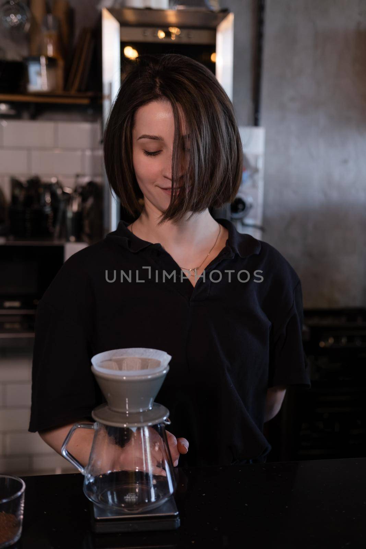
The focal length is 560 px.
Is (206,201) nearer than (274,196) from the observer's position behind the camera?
Yes

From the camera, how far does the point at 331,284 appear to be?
3.42 meters

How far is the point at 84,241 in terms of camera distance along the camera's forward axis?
9.36ft

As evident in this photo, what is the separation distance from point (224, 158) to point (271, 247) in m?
0.32

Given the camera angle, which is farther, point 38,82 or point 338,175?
point 338,175

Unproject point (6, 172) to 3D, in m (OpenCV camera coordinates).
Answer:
(-0.97, -0.56, 3.07)

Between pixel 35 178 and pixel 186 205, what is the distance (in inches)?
79.1

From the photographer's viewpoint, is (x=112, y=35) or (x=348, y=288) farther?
(x=348, y=288)

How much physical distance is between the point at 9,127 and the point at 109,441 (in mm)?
2609

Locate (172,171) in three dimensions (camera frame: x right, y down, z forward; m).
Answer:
(-0.02, -0.21, 1.13)

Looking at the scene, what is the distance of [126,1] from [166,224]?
183 centimetres

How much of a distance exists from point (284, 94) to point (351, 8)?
64 cm

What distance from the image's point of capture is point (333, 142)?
3.30 meters

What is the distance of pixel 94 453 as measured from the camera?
2.74 ft

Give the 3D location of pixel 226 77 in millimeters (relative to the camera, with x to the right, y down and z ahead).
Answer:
(198, -902, 2562)

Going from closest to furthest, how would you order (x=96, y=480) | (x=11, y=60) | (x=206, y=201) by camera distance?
(x=96, y=480) < (x=206, y=201) < (x=11, y=60)

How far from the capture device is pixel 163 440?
84cm

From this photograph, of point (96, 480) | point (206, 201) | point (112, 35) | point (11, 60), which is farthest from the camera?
point (11, 60)

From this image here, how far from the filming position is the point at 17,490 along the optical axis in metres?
0.85

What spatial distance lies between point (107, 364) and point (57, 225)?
220 cm

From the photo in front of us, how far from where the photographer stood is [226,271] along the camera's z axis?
129 cm

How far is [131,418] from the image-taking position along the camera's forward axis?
2.59 ft

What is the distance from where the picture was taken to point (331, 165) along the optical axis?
10.9ft
